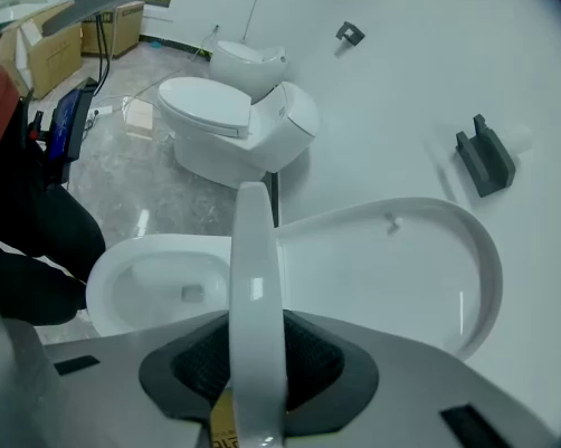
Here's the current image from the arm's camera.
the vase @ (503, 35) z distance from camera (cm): Vase not visible
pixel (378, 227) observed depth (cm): 34
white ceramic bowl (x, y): (146, 277)
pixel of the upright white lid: (398, 272)
